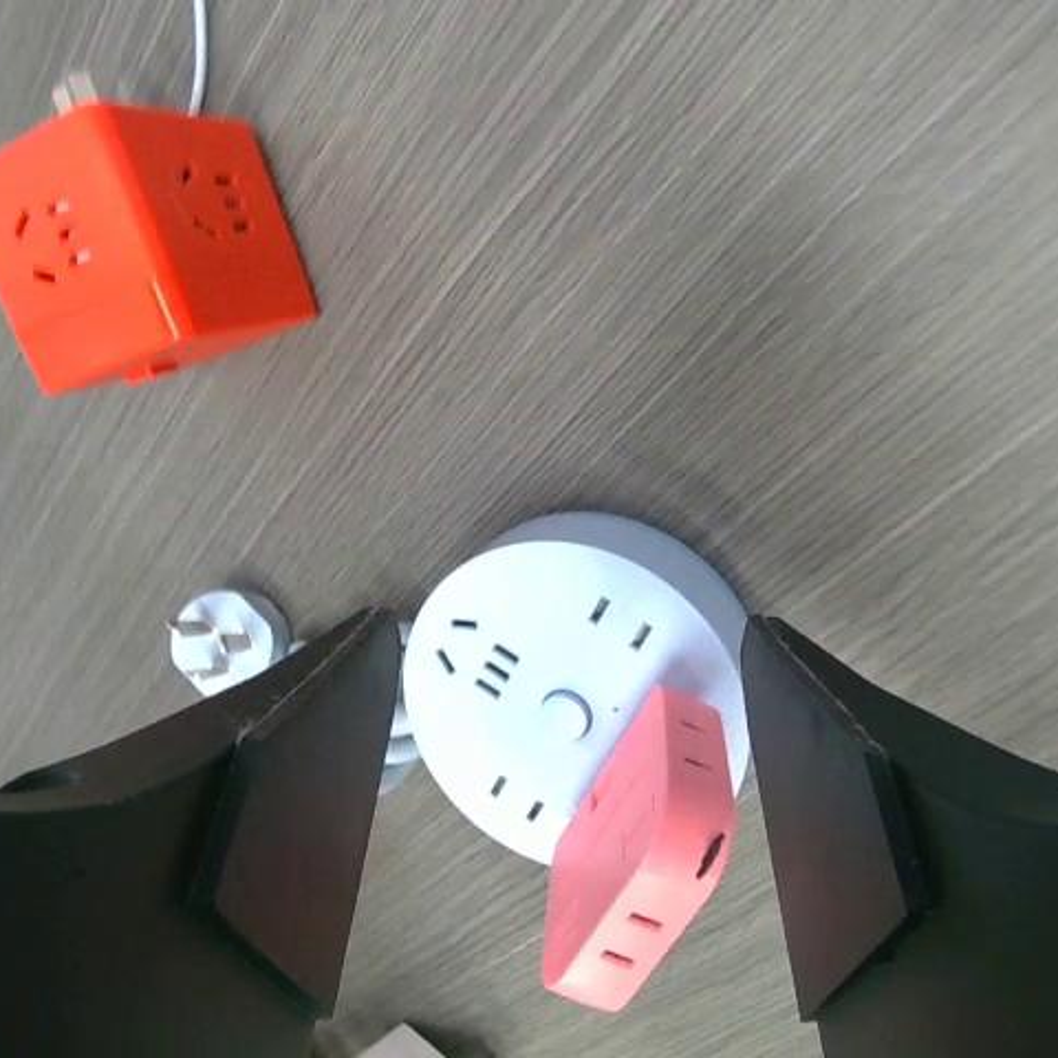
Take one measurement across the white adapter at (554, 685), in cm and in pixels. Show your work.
Real size ≈ 10.3 cm
Opposite edges: (415, 739), (744, 613)
Apparent size = √((744 - 415)² + (739 - 613)²) = 352 px
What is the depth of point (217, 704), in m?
0.098
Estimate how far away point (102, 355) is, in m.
0.223
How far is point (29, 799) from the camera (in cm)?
6.5
